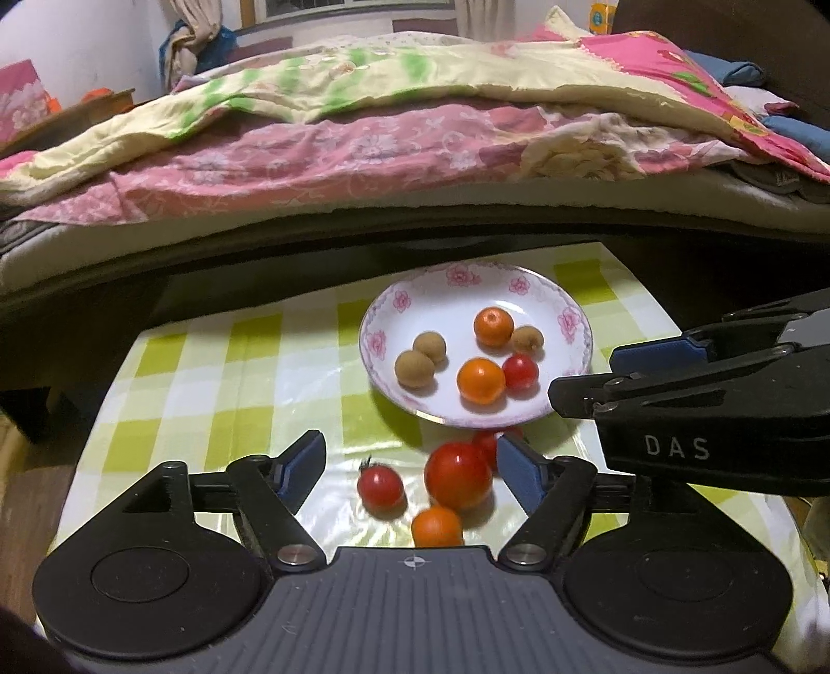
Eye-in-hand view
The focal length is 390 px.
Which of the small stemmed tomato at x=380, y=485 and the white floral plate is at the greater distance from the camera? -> The white floral plate.
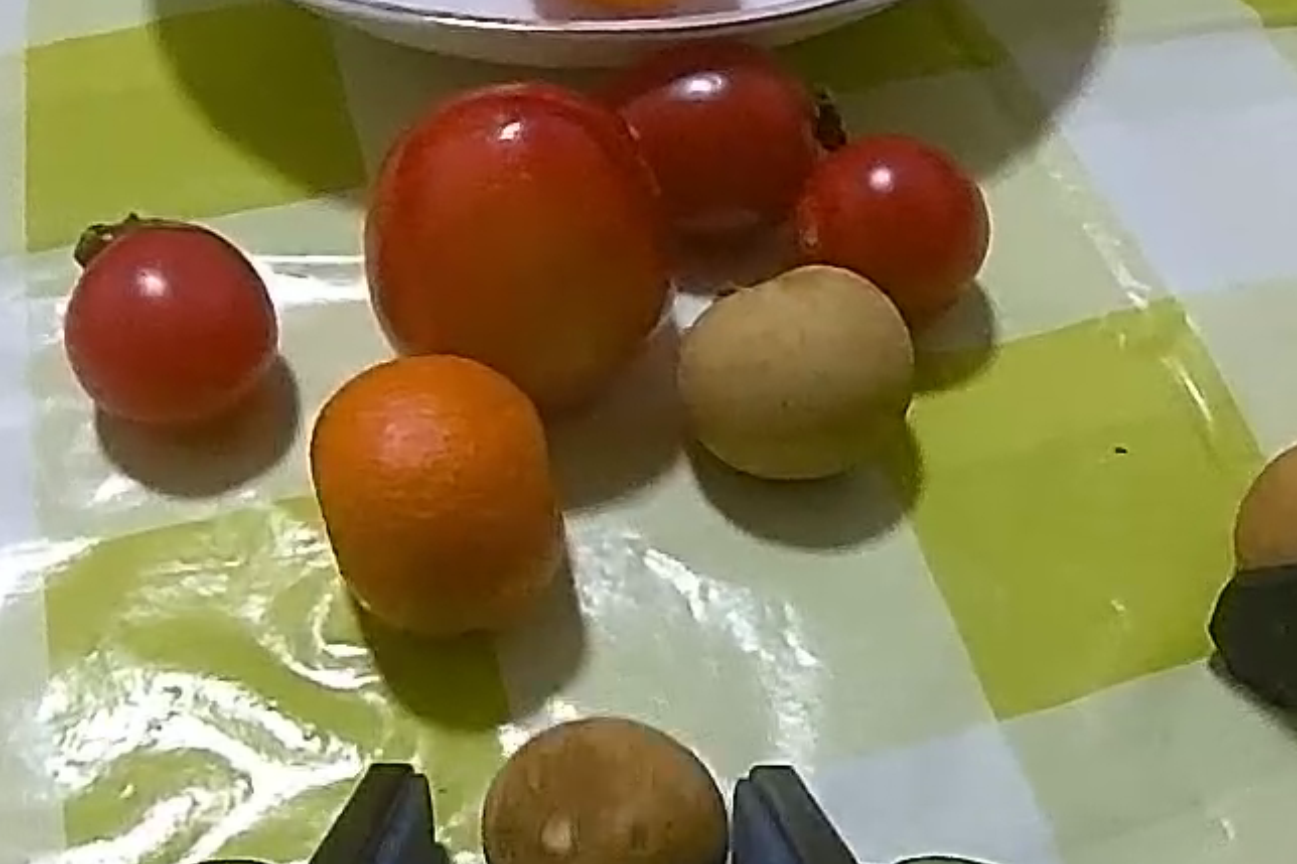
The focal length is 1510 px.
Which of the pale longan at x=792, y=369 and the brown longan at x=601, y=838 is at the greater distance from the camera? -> The pale longan.
